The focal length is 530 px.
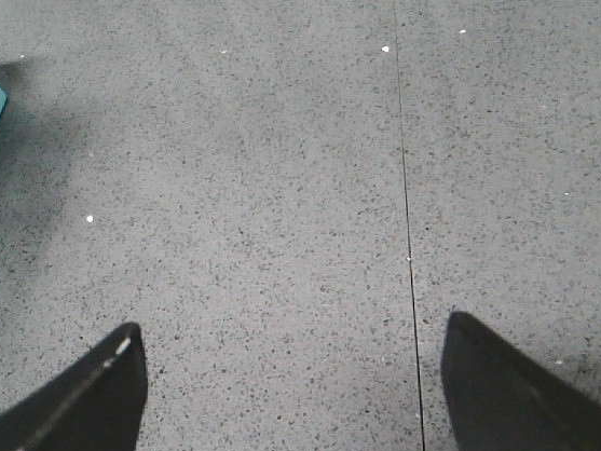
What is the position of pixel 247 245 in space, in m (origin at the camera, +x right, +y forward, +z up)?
(-0.038, 0.379, -0.014)

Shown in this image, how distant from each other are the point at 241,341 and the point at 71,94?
329mm

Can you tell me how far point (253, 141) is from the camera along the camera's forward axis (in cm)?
42.3

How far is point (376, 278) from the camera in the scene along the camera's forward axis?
1.112 ft

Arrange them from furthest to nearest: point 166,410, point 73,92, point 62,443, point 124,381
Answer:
point 73,92, point 166,410, point 124,381, point 62,443

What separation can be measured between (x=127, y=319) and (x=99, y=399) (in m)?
0.307

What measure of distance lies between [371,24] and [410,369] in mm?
285

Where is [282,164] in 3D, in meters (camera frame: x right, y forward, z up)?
(-0.014, 0.404, 0.047)

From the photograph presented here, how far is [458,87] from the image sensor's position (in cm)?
38.8

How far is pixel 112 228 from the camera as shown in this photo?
1.393 feet

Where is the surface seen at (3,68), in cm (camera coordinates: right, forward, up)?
(-32.7, 58.1, 17.3)

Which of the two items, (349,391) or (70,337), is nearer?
(349,391)

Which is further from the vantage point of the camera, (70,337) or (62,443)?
(70,337)

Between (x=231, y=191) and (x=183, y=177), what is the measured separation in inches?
1.88

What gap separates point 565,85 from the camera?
362 millimetres

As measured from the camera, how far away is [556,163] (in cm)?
33.9

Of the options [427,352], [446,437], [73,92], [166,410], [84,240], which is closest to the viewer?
[446,437]

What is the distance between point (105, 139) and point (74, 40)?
163mm

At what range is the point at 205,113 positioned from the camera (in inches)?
17.88

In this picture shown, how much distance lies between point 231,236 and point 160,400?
0.391 feet

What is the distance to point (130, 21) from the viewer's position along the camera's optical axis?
1.808 feet

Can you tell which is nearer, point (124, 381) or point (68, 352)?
point (124, 381)

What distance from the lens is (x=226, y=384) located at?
1.103 ft
